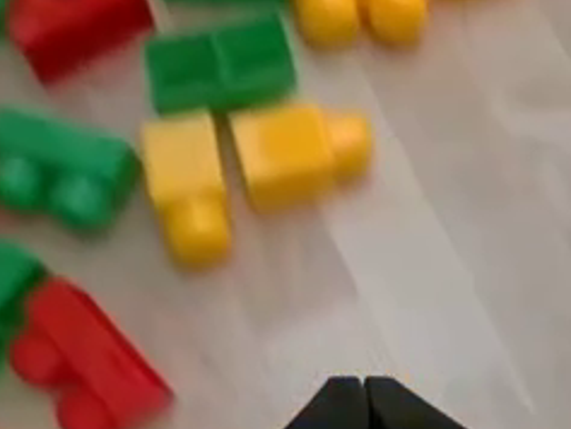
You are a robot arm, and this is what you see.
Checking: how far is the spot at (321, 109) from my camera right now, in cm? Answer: The depth is 37.0 cm.
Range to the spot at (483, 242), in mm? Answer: I'd say 341 mm.
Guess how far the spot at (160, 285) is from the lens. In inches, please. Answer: Somewhere near 13.4 in.
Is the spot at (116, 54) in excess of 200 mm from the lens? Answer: yes
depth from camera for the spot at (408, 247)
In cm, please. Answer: 34.1 cm from the camera.
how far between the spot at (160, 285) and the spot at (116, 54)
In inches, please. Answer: They're about 4.8 in apart.
